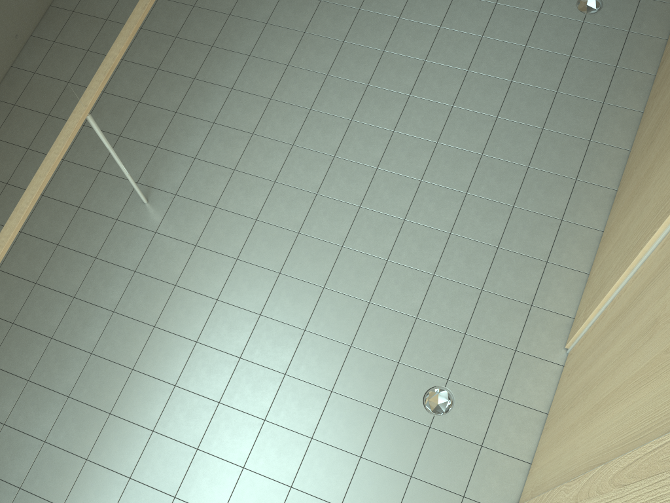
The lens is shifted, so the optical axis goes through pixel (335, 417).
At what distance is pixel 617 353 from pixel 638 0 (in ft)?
11.3

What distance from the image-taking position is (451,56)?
13.3ft

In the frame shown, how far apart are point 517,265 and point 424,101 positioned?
4.73 feet

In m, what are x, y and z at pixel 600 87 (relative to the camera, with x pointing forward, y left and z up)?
(3.86, -1.84, 2.29)

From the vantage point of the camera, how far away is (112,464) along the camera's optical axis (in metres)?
3.50

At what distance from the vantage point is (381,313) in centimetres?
359

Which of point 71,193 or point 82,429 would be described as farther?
point 71,193

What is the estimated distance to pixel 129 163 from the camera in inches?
161

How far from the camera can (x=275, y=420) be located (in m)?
3.47

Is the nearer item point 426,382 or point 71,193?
point 426,382

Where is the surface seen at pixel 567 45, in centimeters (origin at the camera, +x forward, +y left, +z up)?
(398, -167, 266)

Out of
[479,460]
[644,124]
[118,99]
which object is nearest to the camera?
[479,460]

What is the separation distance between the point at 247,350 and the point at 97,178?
1830 millimetres

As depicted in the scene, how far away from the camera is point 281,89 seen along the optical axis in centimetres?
413

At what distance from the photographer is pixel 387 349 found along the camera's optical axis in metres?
3.52

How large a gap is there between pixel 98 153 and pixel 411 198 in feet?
7.73

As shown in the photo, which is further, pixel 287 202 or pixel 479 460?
pixel 287 202

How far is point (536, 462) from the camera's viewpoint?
3092mm

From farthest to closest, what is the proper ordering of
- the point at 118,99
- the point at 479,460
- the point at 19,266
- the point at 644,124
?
the point at 118,99, the point at 19,266, the point at 644,124, the point at 479,460

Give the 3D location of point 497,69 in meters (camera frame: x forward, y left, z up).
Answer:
(3.99, -1.17, 2.50)

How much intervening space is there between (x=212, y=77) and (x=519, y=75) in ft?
7.44

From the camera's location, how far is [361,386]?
11.4 feet

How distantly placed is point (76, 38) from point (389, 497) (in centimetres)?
441
